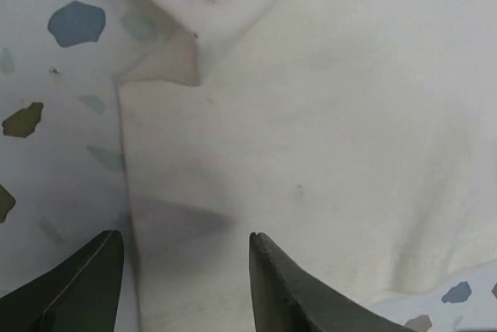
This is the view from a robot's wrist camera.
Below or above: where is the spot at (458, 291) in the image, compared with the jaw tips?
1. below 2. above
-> 1.
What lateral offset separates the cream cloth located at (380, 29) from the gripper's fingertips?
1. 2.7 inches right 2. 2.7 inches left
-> 1.
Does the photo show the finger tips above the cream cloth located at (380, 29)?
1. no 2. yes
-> 1.
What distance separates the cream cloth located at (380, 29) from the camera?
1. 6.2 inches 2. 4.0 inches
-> 1.
